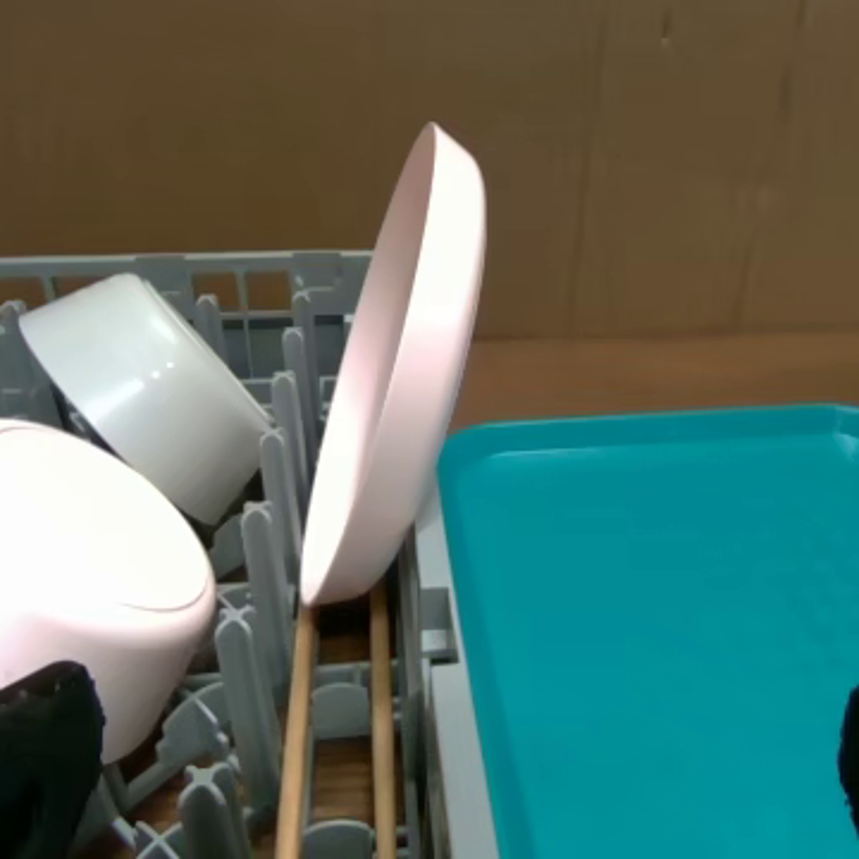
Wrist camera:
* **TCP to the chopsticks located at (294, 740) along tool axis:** 111 mm
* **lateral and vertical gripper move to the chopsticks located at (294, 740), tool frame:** Left by 58 mm / down by 129 mm
